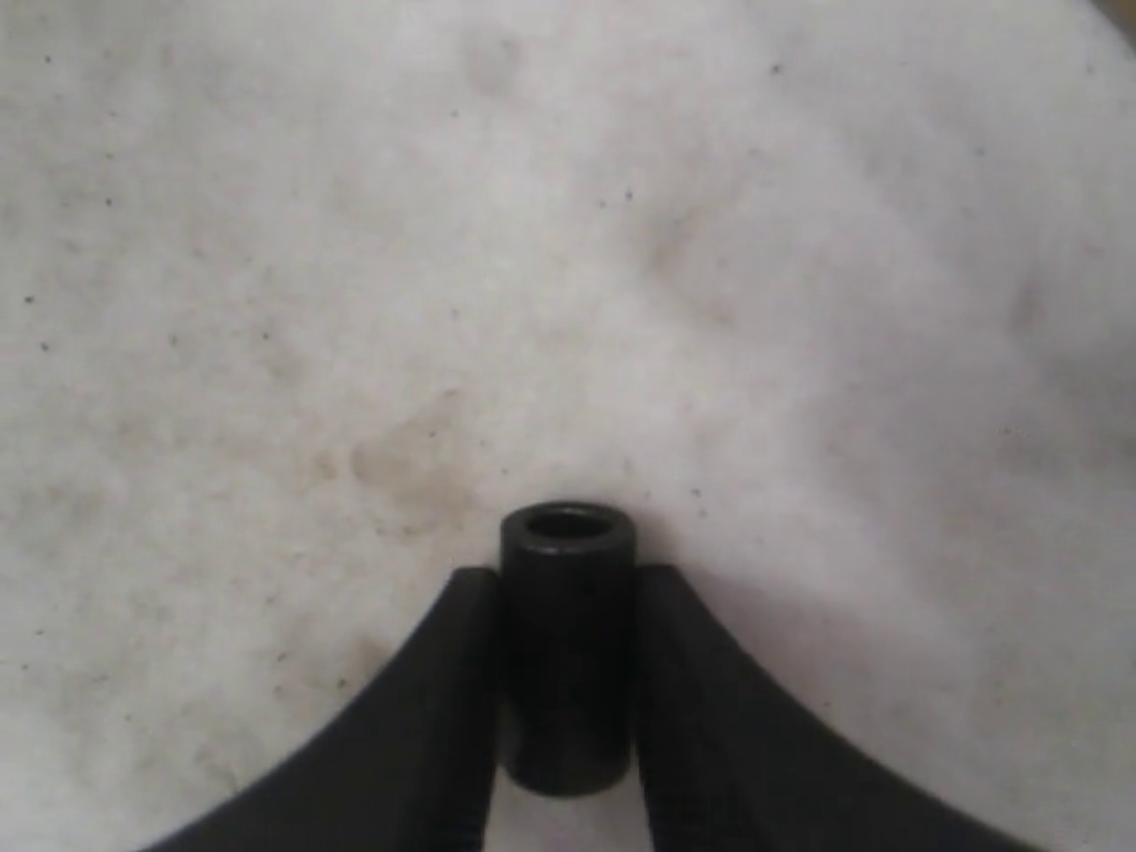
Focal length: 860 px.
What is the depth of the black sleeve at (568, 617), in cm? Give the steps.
Physical size ≈ 3.6 cm
Opposite edges: (568, 503), (568, 796)
Apparent size = 796 - 503 = 293 px
Depth = focal length * physical size / apparent size = 860 * 3.6 / 293 = 10.6 cm
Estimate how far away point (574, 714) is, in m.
0.107
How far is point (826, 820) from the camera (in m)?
0.063
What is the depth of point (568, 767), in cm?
10.9
